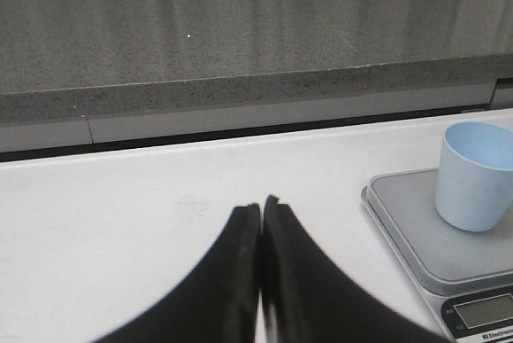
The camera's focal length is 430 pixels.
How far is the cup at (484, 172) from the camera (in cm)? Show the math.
True size ≈ 9.8 cm
Endpoints: (473, 230), (494, 125)
Apparent size = sqrt((494 - 473)^2 + (230 - 125)^2) = 107 px
Distance = focal length * true size / apparent size = 430 * 9.8 / 107 = 39.4 cm
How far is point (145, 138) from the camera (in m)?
0.593
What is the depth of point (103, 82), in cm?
53.7
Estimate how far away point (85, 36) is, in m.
0.666
